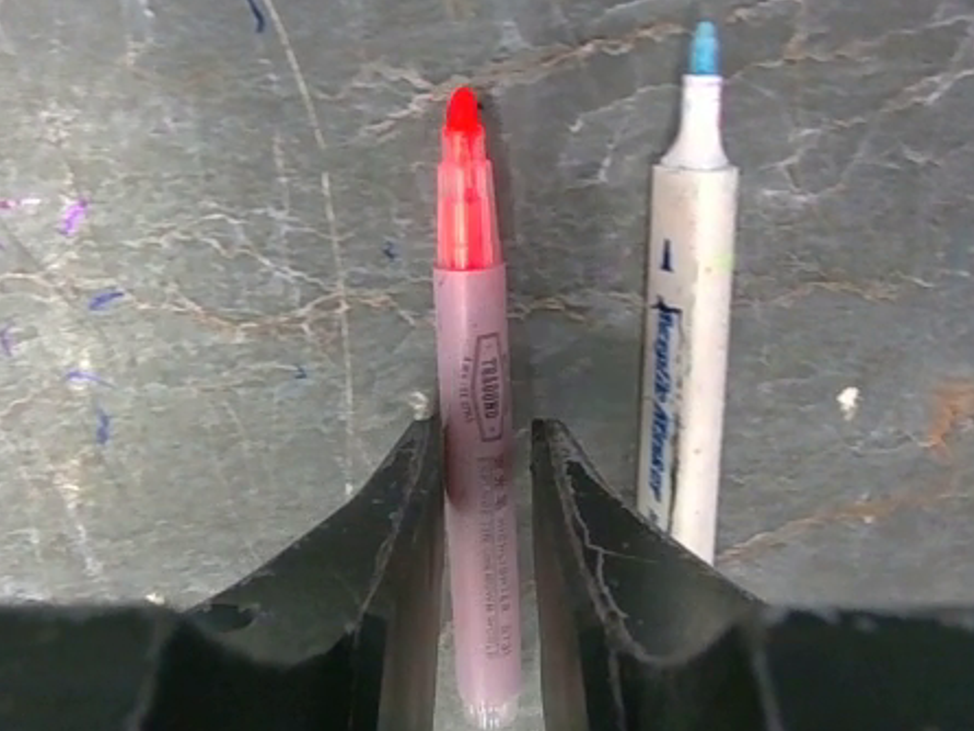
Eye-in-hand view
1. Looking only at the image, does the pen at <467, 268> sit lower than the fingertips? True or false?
False
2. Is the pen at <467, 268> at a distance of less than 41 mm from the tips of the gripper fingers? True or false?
True
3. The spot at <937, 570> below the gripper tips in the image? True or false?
True
